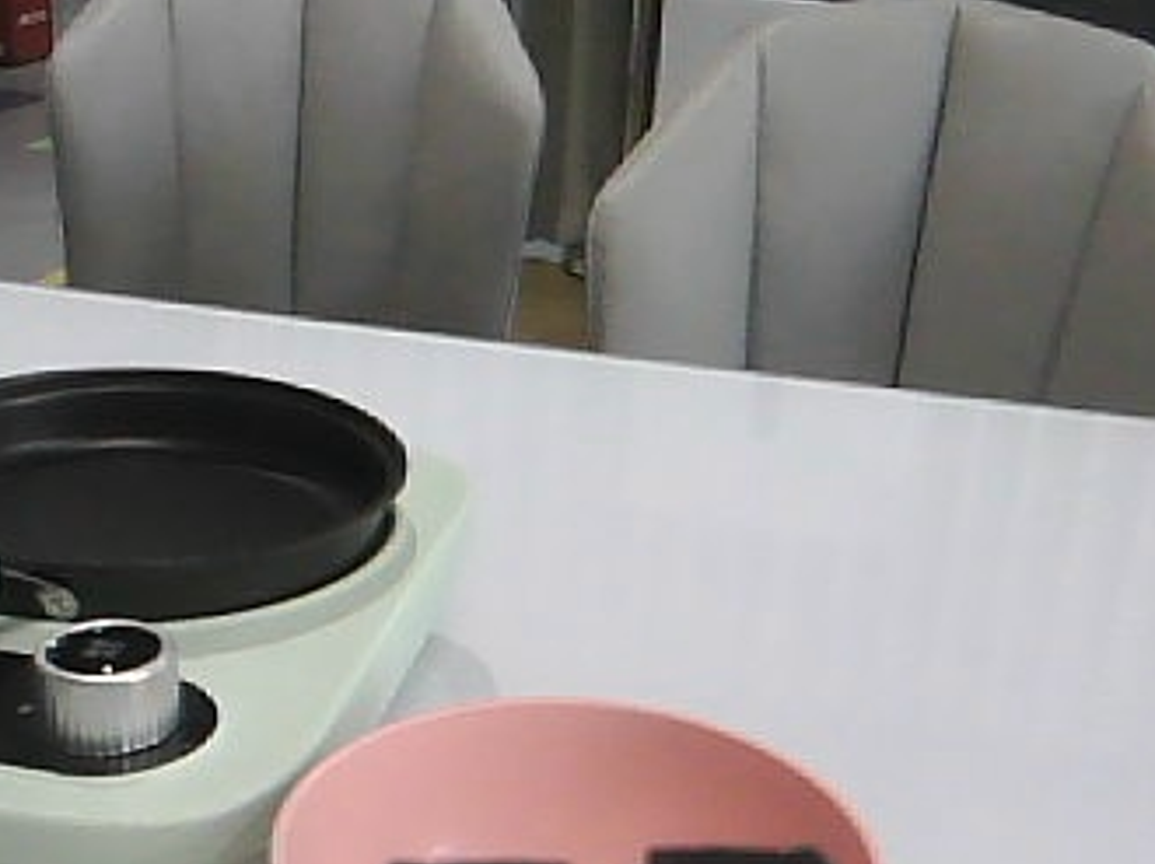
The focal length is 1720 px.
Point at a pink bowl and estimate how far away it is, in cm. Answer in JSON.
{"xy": [582, 785], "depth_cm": 42.7}
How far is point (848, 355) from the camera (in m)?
1.34
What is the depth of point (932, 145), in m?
1.32
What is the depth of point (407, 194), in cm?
176.6
